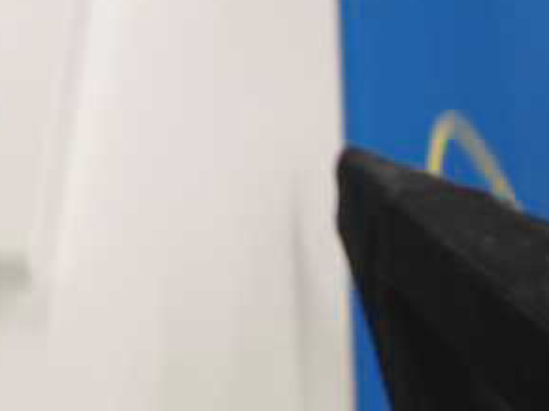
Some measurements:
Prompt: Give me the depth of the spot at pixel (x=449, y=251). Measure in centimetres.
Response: around 11.1 centimetres

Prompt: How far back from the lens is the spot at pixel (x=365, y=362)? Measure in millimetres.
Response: around 342 millimetres

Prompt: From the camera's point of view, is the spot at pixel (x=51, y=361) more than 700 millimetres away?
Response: nope

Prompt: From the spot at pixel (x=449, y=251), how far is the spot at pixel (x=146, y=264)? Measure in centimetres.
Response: around 25.1 centimetres

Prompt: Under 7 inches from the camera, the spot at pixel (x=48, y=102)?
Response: nope

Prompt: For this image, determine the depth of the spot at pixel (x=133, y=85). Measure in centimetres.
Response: around 39.3 centimetres

